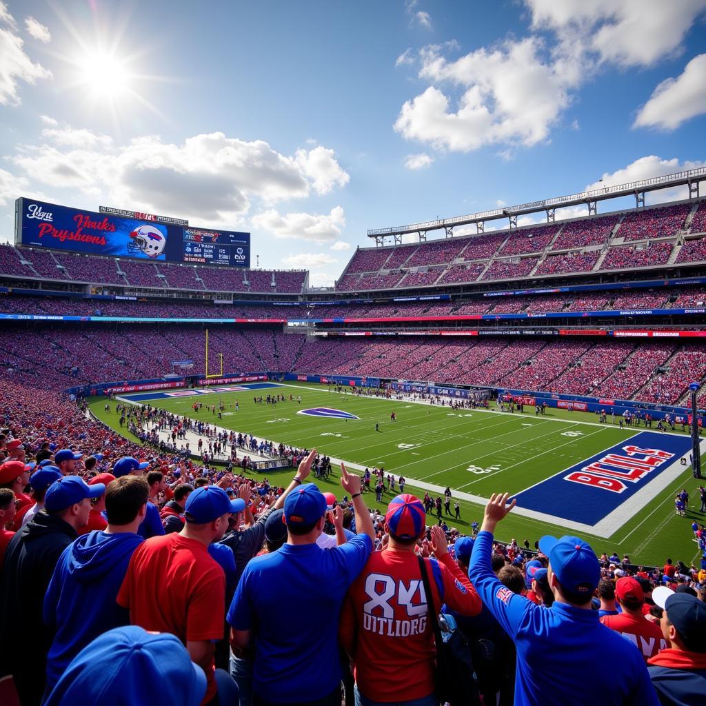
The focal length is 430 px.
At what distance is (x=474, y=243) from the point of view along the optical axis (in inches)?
2714

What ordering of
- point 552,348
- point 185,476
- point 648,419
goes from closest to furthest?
1. point 185,476
2. point 648,419
3. point 552,348

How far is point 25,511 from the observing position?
5.07 m

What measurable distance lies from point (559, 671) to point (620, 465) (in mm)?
25582

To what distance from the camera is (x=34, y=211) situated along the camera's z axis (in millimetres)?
54938

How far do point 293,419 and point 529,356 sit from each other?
93.6 ft

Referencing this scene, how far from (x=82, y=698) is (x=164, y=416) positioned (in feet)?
119

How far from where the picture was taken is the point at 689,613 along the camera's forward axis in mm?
2449

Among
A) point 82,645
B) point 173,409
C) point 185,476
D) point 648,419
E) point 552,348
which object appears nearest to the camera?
point 82,645

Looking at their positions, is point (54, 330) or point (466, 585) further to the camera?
point (54, 330)

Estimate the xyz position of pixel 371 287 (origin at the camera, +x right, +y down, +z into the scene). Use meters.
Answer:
(3.16, -11.26, 74.62)

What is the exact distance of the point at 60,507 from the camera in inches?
136

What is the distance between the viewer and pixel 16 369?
4372cm

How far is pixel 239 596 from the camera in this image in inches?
105

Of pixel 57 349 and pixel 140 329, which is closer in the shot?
pixel 57 349

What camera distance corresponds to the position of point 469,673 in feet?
8.96

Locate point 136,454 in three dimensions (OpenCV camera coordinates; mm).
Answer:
(-9421, 4432, 18812)

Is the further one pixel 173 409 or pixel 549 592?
pixel 173 409

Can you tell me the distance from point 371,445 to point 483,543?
2564 cm

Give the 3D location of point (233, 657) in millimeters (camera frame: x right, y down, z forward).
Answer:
(-842, 2142, 3037)

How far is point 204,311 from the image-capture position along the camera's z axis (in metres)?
69.3

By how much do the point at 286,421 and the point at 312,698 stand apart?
110ft

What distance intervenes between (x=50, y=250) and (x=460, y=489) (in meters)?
62.8
